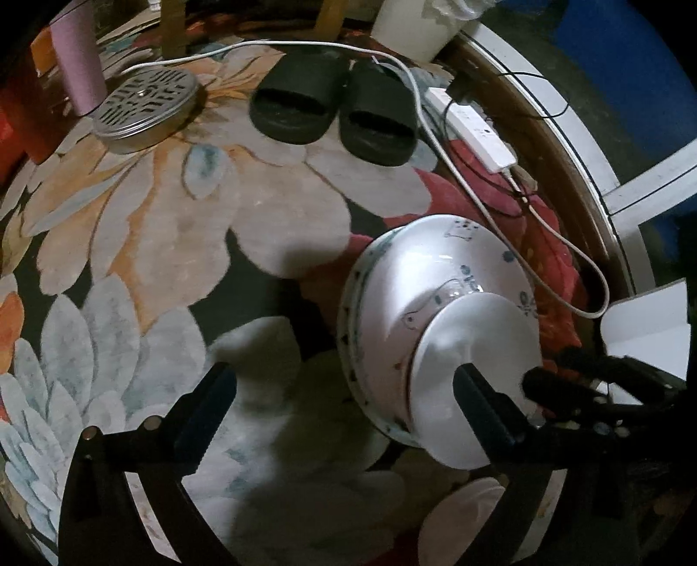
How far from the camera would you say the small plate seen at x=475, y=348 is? 16.8 centimeters
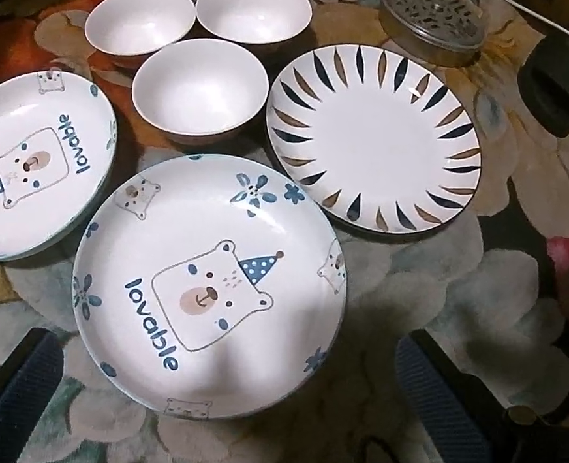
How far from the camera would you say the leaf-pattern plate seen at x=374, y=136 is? 35.9 centimeters
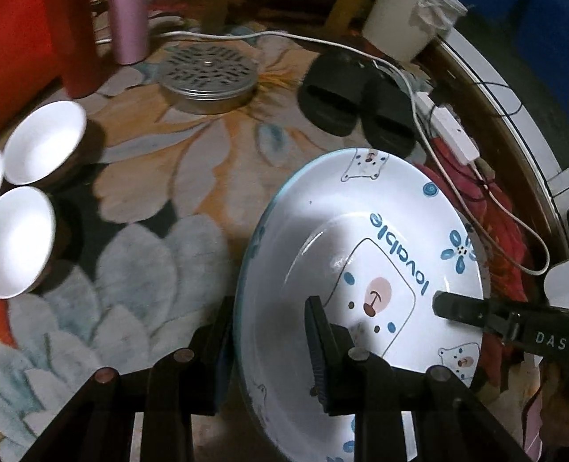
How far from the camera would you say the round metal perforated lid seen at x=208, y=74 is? 30.1 centimeters
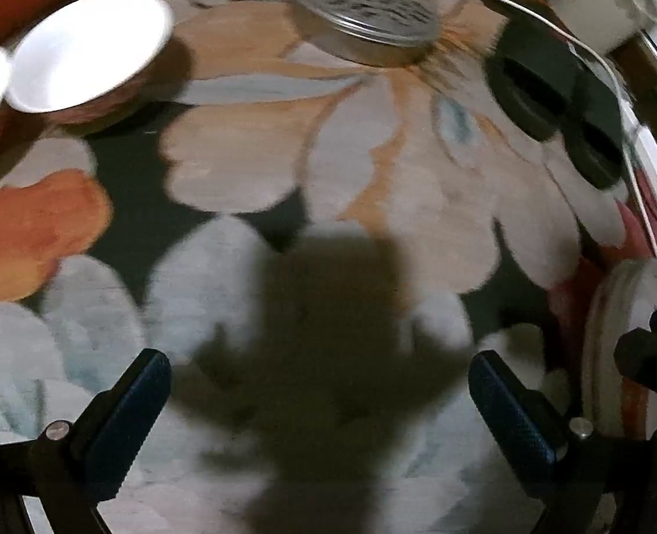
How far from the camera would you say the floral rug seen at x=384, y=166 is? 23.2 centimeters
